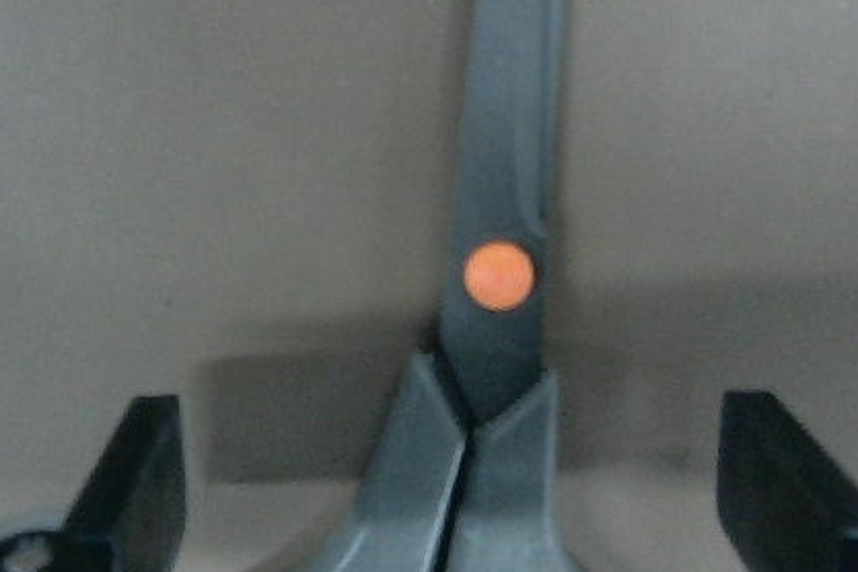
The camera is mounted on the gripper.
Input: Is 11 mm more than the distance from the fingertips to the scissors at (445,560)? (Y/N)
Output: N.
